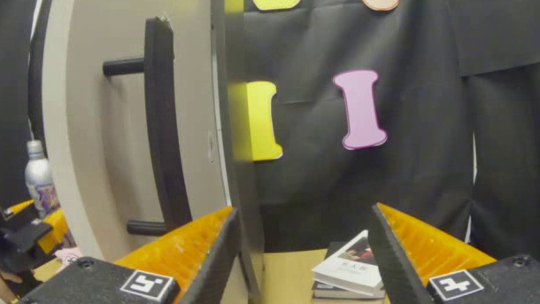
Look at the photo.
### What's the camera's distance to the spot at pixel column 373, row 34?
85.6 cm

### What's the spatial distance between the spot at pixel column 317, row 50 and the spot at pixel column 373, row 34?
21.3 cm

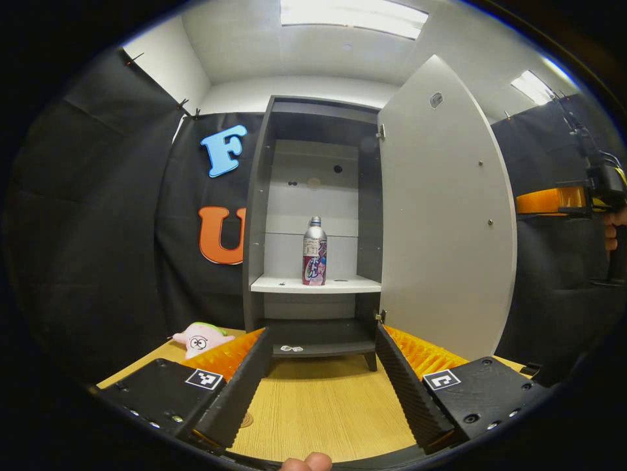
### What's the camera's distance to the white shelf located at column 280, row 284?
49.5 cm

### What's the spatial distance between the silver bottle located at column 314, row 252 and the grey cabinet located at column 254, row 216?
18.1 cm

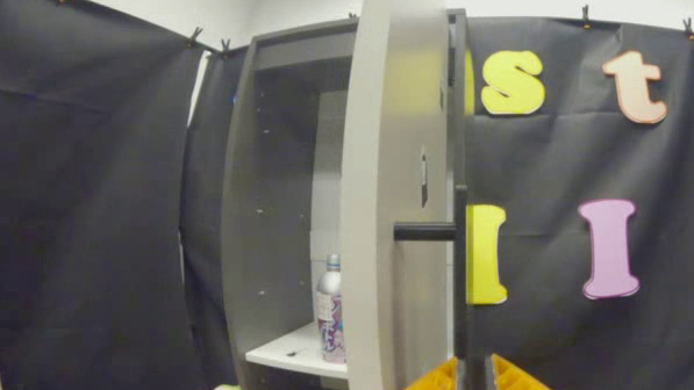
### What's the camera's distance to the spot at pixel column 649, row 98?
75.2 cm

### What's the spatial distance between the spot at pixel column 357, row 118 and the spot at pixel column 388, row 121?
1.7 cm

